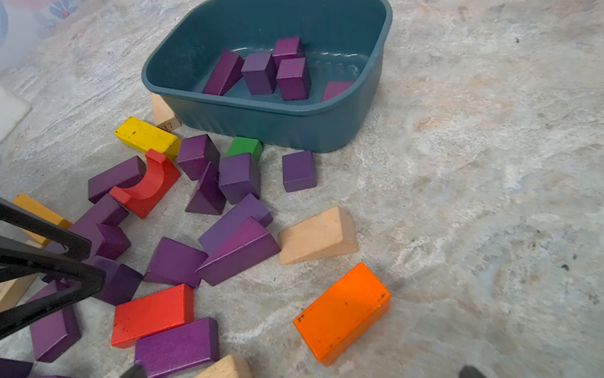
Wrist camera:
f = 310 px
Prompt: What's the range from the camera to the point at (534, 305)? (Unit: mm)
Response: I'd estimate 218 millimeters.

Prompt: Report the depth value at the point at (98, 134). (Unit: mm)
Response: The camera is 452 millimeters from the point at (98, 134).

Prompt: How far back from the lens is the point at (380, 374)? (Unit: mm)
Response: It's roughly 216 millimeters from the lens.

